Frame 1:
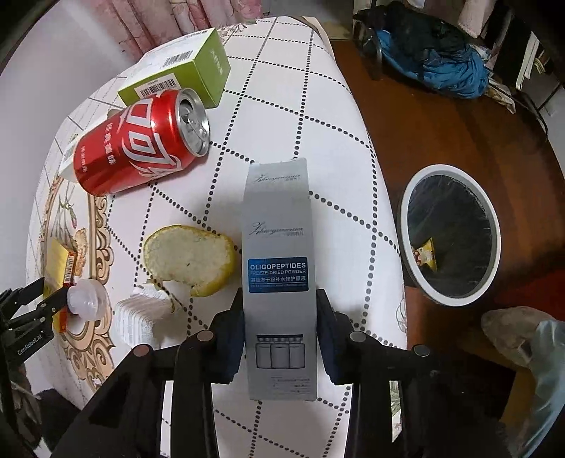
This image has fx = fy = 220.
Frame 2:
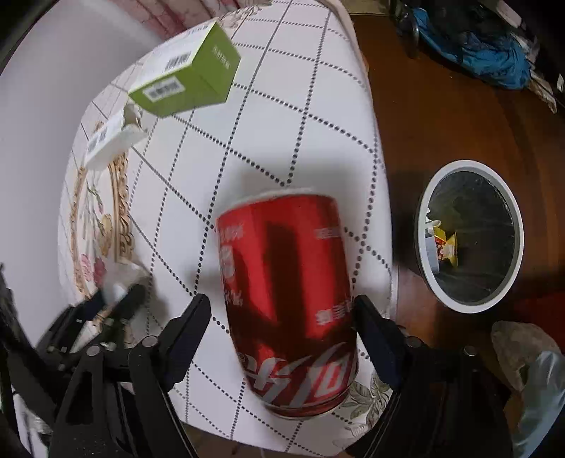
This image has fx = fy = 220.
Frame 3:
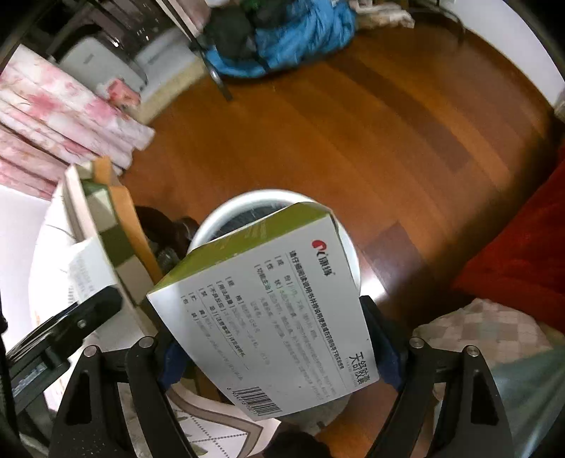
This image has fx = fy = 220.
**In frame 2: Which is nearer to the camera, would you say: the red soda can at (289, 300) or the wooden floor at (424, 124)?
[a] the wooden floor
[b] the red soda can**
b

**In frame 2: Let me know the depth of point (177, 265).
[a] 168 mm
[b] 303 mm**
a

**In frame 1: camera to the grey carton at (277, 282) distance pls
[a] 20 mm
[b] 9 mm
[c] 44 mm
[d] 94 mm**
d

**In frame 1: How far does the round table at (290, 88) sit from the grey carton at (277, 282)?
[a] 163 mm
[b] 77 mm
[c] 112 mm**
a

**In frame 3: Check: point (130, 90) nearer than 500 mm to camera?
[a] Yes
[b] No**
b

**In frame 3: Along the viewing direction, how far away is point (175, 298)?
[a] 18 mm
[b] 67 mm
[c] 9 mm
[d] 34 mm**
b

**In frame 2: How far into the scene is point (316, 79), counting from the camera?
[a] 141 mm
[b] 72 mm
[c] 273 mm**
a

